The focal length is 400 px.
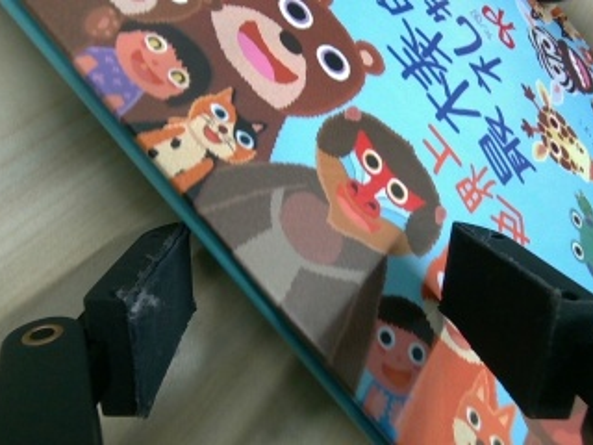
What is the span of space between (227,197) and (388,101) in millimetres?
66

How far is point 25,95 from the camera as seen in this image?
0.105 metres

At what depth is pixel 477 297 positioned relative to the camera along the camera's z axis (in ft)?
0.282

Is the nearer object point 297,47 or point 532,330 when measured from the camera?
point 532,330

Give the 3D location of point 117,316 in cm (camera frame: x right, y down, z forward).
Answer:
(-2.8, 1.4, 6.1)

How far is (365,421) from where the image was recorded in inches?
3.49

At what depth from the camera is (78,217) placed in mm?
102

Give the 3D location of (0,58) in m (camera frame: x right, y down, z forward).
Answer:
(-0.080, -0.044, 0.104)

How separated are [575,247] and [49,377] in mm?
187

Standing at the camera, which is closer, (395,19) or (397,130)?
(397,130)

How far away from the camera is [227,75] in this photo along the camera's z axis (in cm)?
9.0

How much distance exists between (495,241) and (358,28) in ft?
0.260

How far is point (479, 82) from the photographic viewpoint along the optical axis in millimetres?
165

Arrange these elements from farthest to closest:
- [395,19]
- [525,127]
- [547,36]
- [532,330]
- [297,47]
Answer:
[547,36], [525,127], [395,19], [297,47], [532,330]

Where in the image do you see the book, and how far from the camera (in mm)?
(410,156), 118 mm

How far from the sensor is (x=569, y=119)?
19.6cm

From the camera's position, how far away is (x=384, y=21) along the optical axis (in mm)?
138
